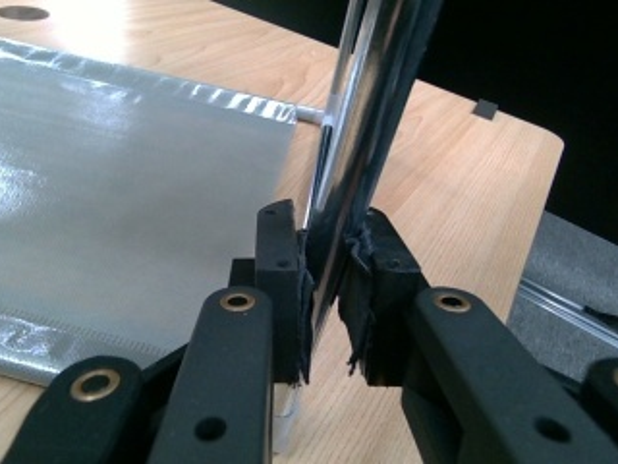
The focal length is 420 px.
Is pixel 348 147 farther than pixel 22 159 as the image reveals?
No

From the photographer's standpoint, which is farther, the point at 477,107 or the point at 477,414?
the point at 477,107

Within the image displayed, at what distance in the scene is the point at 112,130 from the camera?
0.278 metres

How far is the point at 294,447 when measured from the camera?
14.8 cm

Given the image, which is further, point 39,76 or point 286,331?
point 39,76

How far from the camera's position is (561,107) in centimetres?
104.4

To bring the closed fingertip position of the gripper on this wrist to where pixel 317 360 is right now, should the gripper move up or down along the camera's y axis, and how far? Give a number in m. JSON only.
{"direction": "down", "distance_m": 0.047}

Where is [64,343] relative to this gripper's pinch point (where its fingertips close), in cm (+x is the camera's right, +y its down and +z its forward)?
(-9.7, 3.6, 4.3)

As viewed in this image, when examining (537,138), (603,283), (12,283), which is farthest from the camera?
(603,283)

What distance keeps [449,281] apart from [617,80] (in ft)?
3.350

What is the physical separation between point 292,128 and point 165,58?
0.160 metres

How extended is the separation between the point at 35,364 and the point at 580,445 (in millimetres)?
168

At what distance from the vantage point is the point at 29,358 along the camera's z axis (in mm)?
149

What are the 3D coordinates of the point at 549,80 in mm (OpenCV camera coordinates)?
(557, -353, 1015)

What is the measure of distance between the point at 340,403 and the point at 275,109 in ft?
0.841

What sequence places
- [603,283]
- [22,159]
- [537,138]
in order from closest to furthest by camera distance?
[22,159]
[537,138]
[603,283]

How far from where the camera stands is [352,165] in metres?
0.081

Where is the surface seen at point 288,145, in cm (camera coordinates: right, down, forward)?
(-1.6, -6.4, 31.1)

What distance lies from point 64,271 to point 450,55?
3.542 feet

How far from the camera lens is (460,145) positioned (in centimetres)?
37.3

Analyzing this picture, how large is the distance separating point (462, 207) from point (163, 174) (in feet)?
0.657

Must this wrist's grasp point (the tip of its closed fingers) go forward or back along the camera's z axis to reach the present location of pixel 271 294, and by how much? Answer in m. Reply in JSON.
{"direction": "back", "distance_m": 0.035}

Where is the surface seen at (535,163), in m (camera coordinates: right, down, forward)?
(0.197, -0.060, 0.380)

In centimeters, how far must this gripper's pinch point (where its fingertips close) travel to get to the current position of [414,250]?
14.7

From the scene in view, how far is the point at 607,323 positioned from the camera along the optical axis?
1.309m

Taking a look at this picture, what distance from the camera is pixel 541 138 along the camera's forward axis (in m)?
0.430

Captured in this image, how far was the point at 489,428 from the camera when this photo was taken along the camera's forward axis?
50 mm
